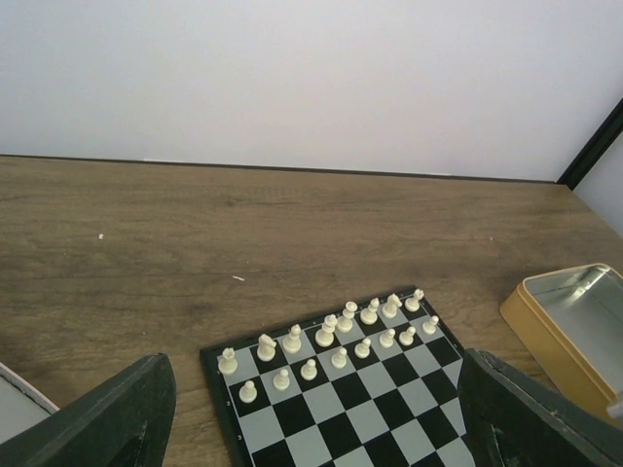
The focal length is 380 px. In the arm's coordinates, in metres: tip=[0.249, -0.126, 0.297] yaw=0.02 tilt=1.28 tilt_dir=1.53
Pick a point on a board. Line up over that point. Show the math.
Board: pixel (385, 411)
Spot straight below the gripper: below the image
Error right in the image: about 0.121 m
Error up in the image: about 0.115 m
Image right, in the arm's axes = (cos(yaw), sin(yaw)) = (cos(0.02), sin(0.02)) = (1.000, 0.020)
Image up, in the arm's axes = (-sin(yaw), cos(yaw)) = (-0.020, 1.000)
Move = error right * image right + error up * image up = 0.121 * (1.000, 0.020) + 0.115 * (-0.020, 1.000) = (0.119, 0.117) m
Goal = tip + move = (0.249, -0.126) + (0.119, 0.117) = (0.368, -0.009) m
Distance to move = sqrt(0.119^2 + 0.117^2) = 0.167 m
Already lined up (within 0.02 m)? 0.167 >= 0.02, so no
